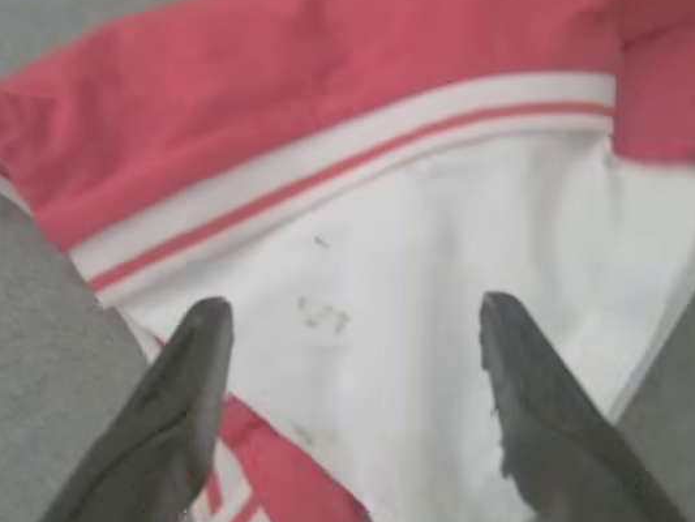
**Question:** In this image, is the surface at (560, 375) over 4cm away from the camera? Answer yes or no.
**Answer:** yes

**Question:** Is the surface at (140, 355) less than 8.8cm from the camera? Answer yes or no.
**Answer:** no

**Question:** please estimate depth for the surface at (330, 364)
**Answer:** The camera is 16.0cm from the surface at (330, 364).

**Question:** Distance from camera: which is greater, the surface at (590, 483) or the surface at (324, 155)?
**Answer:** The surface at (324, 155) is further.

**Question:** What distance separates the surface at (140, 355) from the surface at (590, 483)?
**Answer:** I get 12.9cm.

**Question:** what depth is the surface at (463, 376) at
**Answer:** 16.1cm.

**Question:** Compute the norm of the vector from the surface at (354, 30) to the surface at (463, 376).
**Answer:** approx 10.2cm

